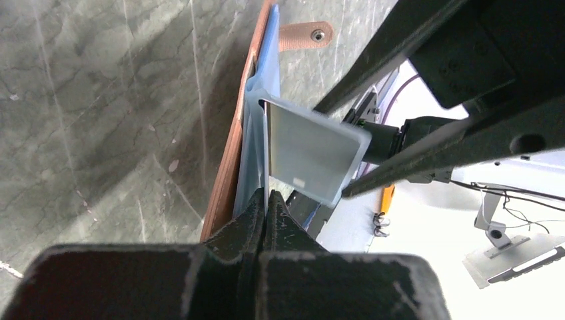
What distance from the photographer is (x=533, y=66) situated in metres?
0.11

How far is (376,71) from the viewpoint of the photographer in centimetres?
12.4

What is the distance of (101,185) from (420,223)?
1209 millimetres

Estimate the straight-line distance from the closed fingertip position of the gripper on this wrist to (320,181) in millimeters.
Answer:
31

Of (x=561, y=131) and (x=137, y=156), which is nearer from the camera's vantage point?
(x=561, y=131)

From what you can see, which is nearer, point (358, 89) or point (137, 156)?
point (358, 89)

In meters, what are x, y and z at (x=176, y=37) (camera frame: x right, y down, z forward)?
(-0.058, -0.069, 0.157)

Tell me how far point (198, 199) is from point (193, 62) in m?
0.09

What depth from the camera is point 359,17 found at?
37.9cm

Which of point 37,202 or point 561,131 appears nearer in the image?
point 561,131

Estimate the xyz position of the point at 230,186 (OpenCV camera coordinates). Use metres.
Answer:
(-0.021, 0.010, 0.117)

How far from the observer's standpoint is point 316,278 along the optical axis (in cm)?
3.2

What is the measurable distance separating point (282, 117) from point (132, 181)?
88mm

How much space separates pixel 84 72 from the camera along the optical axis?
0.12 metres

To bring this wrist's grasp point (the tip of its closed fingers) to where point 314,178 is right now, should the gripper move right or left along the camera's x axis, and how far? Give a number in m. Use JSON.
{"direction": "right", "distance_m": 0.024}

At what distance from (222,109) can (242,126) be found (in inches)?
3.10

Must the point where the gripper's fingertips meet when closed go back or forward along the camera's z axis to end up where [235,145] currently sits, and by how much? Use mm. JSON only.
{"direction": "back", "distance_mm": 29}

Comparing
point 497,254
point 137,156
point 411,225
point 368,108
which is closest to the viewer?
point 137,156

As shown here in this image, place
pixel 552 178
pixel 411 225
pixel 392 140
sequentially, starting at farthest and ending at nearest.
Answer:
pixel 411 225, pixel 392 140, pixel 552 178

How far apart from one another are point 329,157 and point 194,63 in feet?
0.32

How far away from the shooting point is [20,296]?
0.03 m

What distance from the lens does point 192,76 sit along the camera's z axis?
0.17 metres

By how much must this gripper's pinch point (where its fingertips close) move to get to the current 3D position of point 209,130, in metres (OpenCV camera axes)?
(-0.043, -0.039, 0.045)

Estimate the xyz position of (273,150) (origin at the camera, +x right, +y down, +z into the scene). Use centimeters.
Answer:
(-0.4, -0.6, 15.3)

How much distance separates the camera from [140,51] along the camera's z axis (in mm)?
142

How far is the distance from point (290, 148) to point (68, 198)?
0.349ft

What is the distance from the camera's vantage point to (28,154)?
0.11 metres
